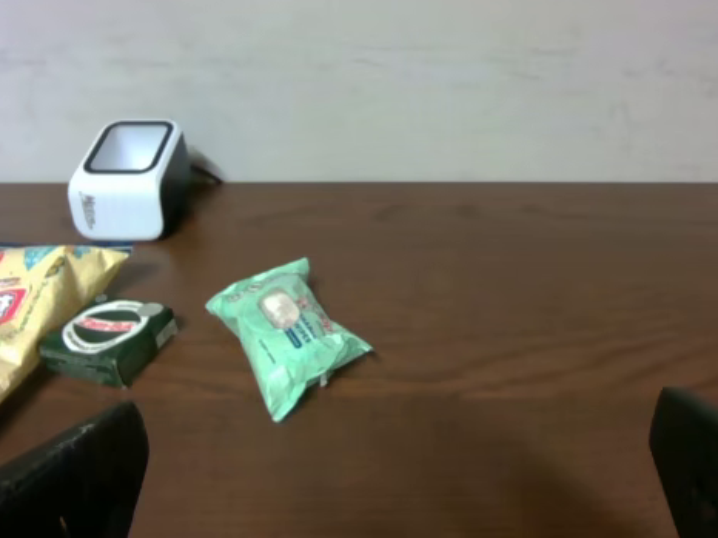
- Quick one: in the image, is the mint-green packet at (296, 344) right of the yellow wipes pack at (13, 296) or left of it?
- right
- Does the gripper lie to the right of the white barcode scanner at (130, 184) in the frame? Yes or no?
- yes
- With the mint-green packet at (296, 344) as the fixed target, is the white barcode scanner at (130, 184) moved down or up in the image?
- down
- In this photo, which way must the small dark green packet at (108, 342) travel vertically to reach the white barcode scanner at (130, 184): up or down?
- up
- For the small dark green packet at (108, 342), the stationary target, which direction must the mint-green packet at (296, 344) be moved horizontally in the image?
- left
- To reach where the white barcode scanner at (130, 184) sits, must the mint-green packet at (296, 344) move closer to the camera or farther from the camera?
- farther
